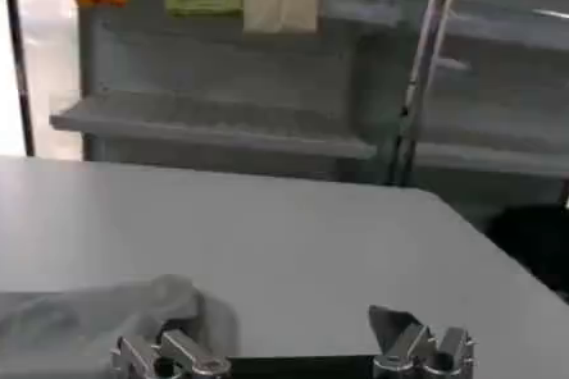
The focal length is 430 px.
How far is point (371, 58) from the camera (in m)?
1.40
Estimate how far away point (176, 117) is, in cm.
124.6
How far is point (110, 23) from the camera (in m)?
1.36
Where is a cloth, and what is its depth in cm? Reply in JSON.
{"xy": [281, 9], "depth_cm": 105.9}
